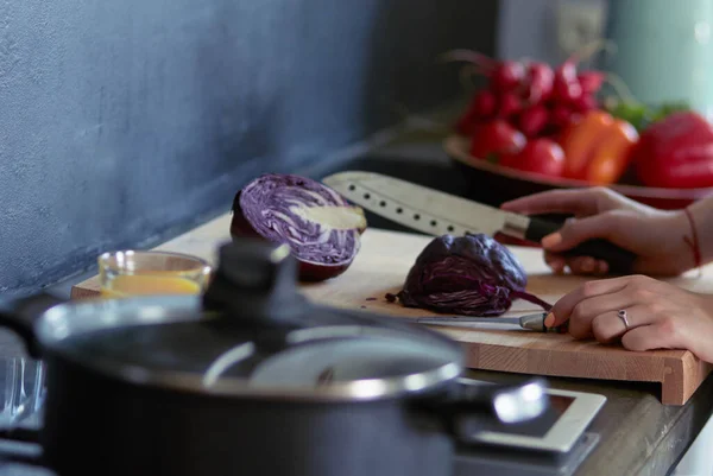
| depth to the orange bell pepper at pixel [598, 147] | 1.96 m |
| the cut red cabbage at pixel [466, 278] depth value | 1.44 m |
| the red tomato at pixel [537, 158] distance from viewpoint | 1.94 m |
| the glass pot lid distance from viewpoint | 1.05 m |
